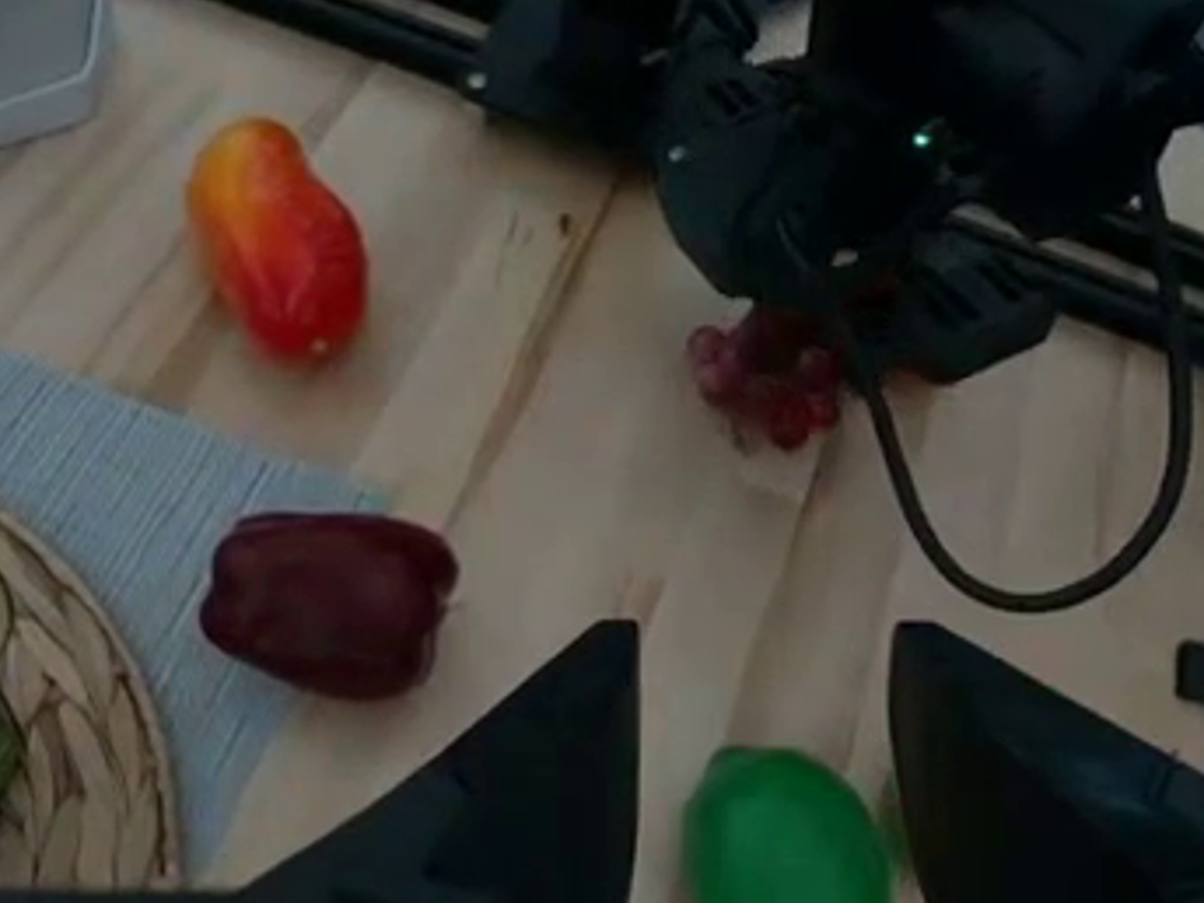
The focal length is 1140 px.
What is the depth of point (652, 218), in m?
0.58
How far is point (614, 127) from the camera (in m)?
0.57
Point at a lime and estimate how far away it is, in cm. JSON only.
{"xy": [782, 873], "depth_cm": 36.9}
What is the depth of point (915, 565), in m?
0.51
